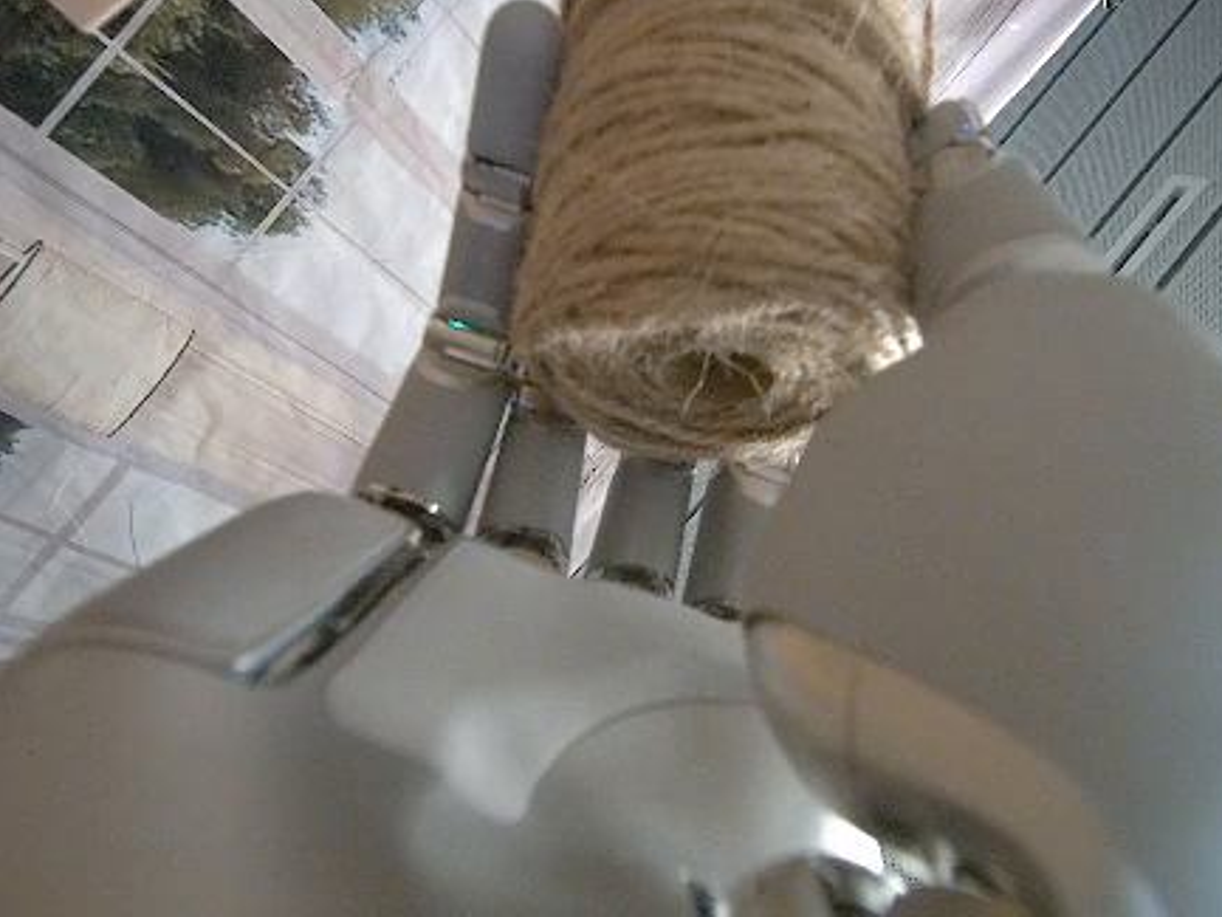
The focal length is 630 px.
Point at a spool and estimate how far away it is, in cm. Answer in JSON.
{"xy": [732, 159], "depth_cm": 8.5}
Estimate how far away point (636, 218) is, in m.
0.09
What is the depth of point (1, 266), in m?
0.46
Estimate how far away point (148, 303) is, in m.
0.51
